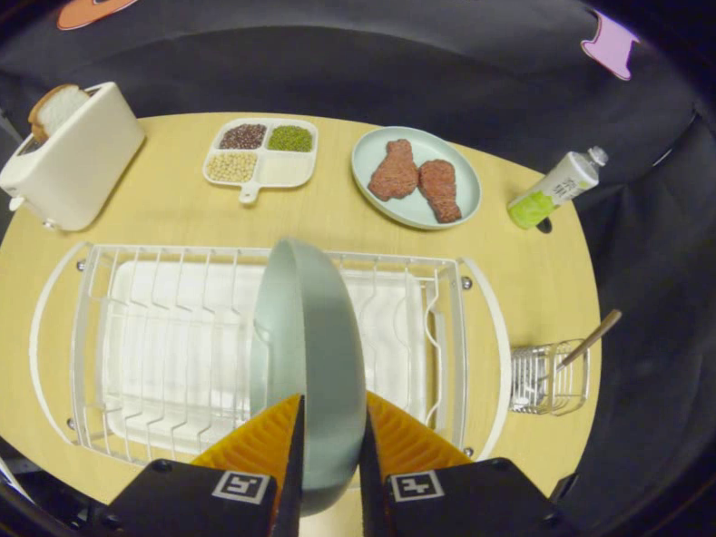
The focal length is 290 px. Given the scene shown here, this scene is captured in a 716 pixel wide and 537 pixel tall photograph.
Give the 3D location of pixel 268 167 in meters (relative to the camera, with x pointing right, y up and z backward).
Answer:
(-0.127, 0.171, -0.389)

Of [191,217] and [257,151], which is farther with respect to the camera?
[257,151]

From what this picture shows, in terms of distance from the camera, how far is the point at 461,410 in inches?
9.83

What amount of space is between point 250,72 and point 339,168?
0.302 m

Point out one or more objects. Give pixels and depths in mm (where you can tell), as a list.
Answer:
- small wire basket (550, 377)
- pale green plate (311, 357)
- white dish rack (171, 348): 265 mm
- toaster (73, 162)
- desk (180, 212): 340 mm
- wooden-handled spoon (588, 341)

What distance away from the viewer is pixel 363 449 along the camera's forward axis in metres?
0.091

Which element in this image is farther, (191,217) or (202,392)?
(191,217)

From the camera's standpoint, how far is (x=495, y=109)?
488 millimetres

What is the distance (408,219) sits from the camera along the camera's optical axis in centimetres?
38.2

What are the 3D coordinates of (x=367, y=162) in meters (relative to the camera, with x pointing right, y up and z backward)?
(0.018, 0.189, -0.429)

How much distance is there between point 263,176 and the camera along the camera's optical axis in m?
0.381

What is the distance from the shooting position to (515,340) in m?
0.366

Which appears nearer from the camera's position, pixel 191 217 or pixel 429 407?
pixel 429 407

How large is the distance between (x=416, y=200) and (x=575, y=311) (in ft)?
1.245

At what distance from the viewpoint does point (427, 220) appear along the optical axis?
40.7 centimetres

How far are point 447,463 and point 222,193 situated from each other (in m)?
0.415

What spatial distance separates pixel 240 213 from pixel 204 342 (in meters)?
0.194

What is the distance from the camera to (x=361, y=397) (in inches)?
4.06
